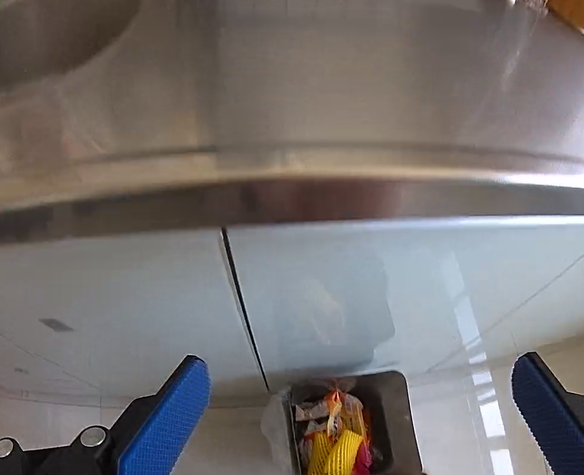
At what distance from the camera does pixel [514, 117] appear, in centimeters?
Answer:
20.9 cm
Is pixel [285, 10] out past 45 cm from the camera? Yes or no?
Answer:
No
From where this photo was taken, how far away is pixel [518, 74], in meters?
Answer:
0.246 m
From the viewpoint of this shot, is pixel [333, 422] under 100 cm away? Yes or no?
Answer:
Yes
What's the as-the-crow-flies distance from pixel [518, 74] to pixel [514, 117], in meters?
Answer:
0.076 m
